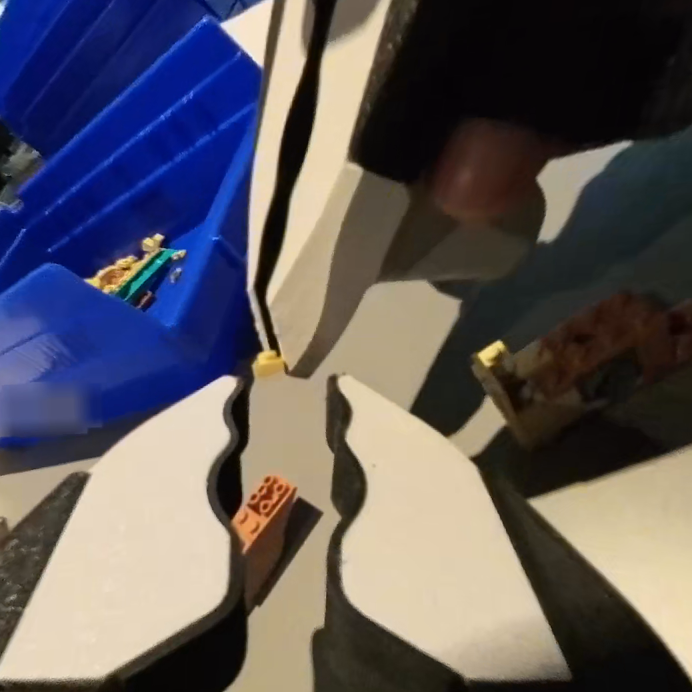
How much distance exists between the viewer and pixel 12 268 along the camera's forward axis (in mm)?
467

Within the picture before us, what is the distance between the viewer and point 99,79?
59.0 centimetres

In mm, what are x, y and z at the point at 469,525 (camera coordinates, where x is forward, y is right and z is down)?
(82, 19, 29)

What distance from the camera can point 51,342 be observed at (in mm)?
255

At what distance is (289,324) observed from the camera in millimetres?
131

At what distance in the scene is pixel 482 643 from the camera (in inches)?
2.50

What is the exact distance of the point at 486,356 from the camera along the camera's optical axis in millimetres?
162

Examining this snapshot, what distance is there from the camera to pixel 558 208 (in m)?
0.226

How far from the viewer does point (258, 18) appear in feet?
1.513

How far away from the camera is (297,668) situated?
15.4 cm
